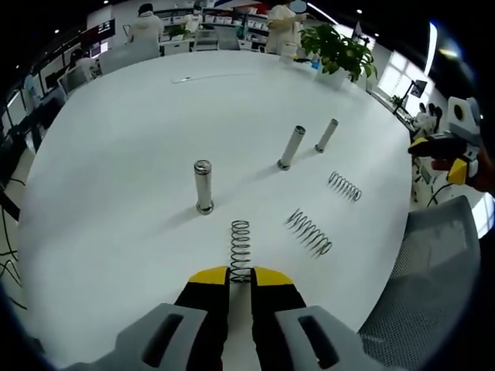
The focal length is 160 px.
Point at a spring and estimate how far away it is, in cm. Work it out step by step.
Position in the image: (240, 245)
Edges: (230, 251), (250, 251)
Size in pixels = 250 − 230 = 20 px
Real size ≈ 1.7 cm
Distance = focal length × real size / size in pixels = 160 × 1.7 / 20 = 13.6 cm
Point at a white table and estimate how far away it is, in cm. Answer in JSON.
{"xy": [116, 154], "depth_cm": 17.2}
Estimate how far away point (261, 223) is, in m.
0.152
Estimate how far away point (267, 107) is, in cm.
28.8
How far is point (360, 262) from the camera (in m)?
0.140
